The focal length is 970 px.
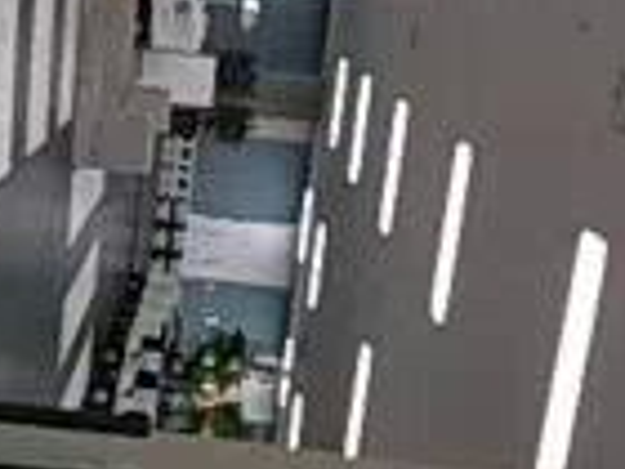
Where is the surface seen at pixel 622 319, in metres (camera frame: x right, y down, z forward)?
(1.212, 0.331, 4.112)

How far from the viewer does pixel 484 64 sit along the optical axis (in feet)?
21.371

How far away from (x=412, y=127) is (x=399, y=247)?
3.475 feet

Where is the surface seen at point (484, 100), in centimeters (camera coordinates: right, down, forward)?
(107.5, -87.1, 642.7)

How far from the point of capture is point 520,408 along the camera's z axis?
5188 mm

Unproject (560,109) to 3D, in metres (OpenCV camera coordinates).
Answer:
(1.214, -0.635, 5.066)

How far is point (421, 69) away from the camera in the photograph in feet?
27.486

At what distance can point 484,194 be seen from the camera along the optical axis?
622.5cm

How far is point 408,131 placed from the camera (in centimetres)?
855.2

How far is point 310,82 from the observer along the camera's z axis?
11.791 meters

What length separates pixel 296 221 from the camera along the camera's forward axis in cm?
1194.5

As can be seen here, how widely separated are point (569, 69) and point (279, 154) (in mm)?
7045

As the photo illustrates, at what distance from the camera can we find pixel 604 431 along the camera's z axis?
4157 millimetres

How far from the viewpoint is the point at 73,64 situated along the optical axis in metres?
6.160
